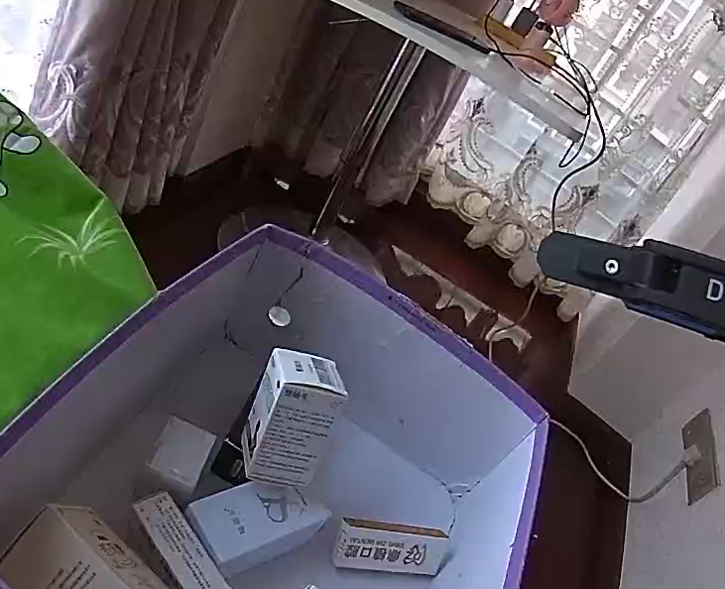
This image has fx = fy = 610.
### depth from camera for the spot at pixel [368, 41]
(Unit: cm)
152.7 cm

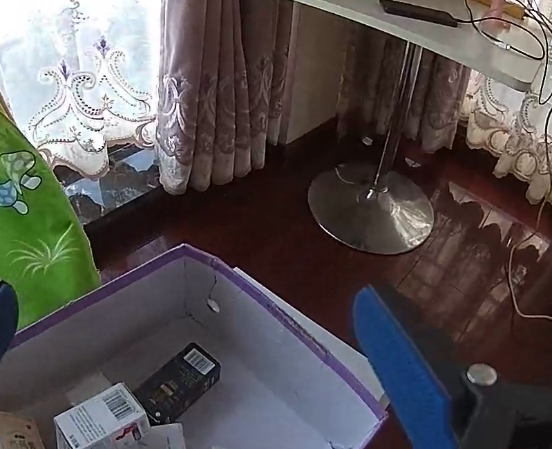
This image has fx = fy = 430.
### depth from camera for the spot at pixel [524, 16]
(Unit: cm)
86.6 cm

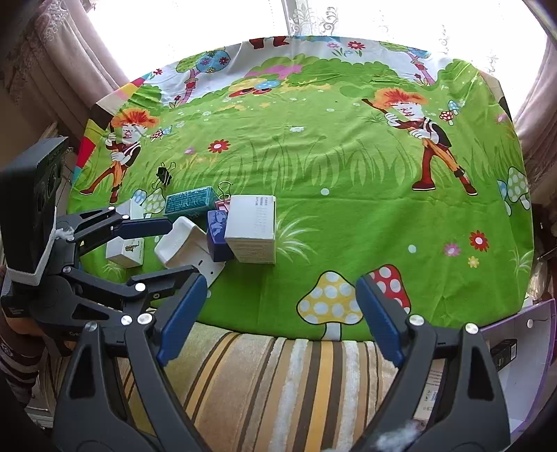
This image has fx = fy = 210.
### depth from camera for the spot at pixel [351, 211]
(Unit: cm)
23.3 cm

